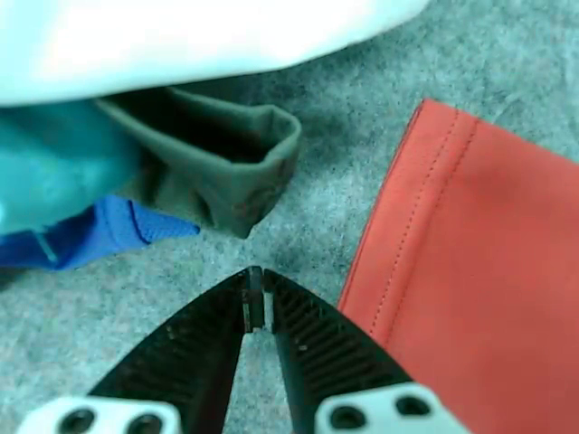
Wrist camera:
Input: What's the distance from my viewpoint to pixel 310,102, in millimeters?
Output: Roughly 140mm from the viewpoint.
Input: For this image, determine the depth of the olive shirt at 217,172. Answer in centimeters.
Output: Roughly 8.5cm.
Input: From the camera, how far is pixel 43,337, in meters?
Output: About 0.140m from the camera.
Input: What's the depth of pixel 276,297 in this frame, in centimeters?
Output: About 11.3cm.
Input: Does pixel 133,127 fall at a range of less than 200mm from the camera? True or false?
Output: true
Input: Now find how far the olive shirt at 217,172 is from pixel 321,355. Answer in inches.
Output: They're about 1.8in apart.
